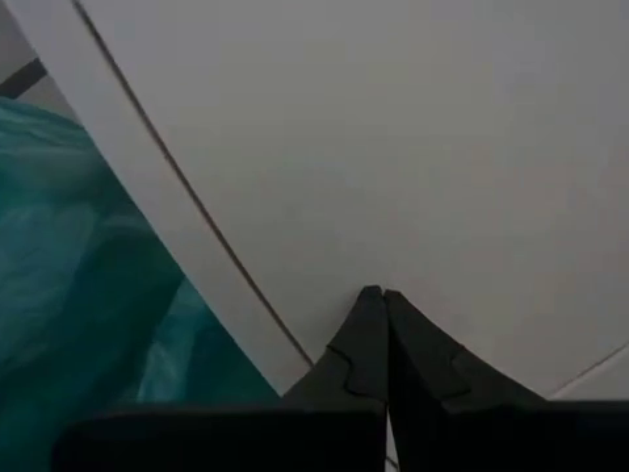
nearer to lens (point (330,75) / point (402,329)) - Point (402,329).
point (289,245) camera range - 0.108 metres.
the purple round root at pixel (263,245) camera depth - No purple round root in view.
